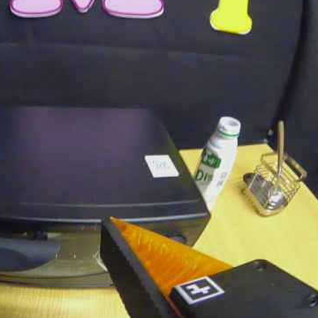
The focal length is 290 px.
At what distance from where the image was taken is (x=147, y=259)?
120mm

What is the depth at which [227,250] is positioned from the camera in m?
0.449

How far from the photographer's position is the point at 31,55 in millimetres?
580

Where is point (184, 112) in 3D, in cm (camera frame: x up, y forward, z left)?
(15.3, 87.0, -8.2)

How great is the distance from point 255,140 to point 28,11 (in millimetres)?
939

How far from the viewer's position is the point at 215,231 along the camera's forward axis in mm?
484

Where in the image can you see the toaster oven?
(35, 167)

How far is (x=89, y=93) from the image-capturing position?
0.704 meters

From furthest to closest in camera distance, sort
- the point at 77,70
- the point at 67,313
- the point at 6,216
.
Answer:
the point at 77,70 → the point at 67,313 → the point at 6,216

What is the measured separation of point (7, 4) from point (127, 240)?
0.624 metres

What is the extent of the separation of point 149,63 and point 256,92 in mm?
440

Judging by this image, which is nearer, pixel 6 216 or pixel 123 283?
pixel 123 283

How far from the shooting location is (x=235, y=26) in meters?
0.757

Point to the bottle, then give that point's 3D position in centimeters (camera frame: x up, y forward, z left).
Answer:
(217,160), at (-0.5, 45.8, -9.5)

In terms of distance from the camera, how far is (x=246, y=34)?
79.0 centimetres

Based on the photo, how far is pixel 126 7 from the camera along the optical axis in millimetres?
599

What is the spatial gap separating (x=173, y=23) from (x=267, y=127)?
62.4cm

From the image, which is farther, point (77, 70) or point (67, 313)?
point (77, 70)

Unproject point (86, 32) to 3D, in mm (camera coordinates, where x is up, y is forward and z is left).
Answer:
(337, 599, 151)
